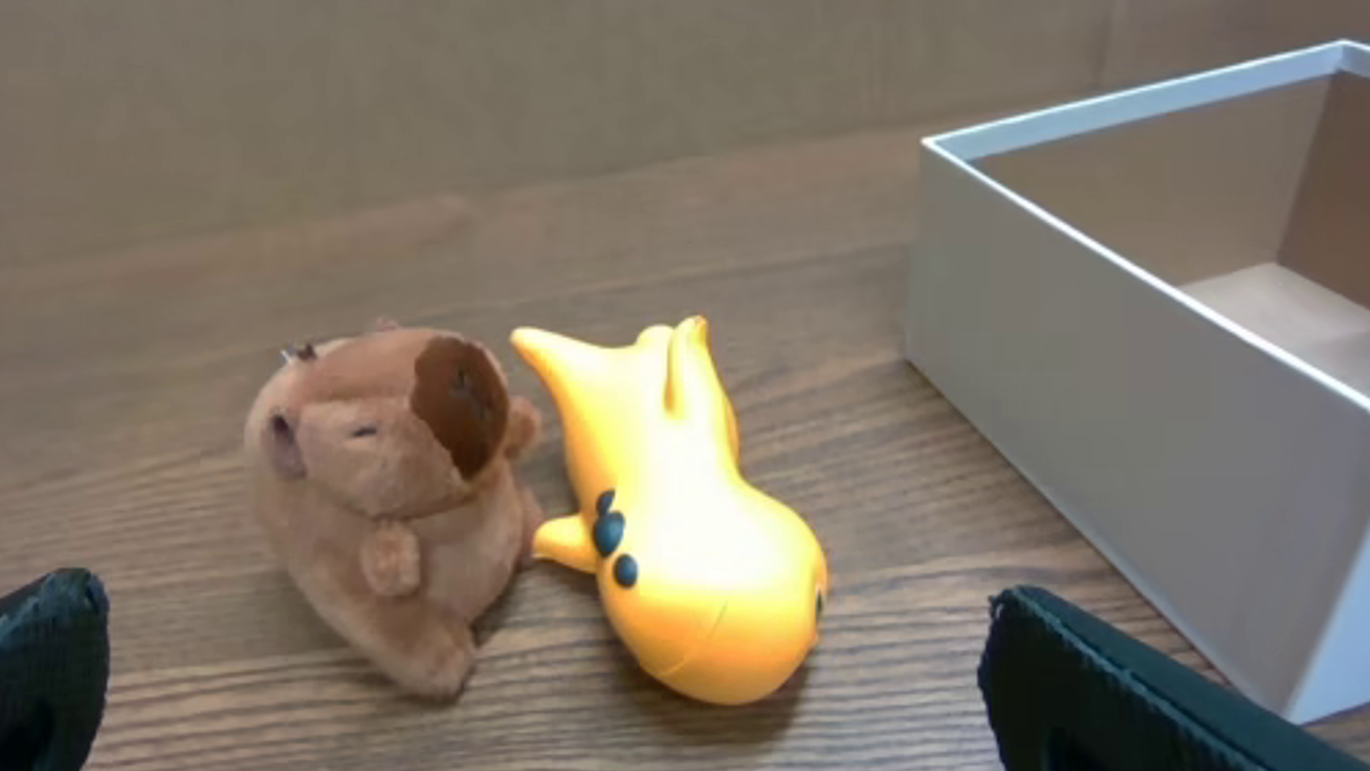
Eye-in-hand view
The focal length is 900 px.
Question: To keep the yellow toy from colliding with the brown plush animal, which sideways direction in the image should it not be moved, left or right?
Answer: left

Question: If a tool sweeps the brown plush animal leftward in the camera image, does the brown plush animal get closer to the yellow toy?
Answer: no

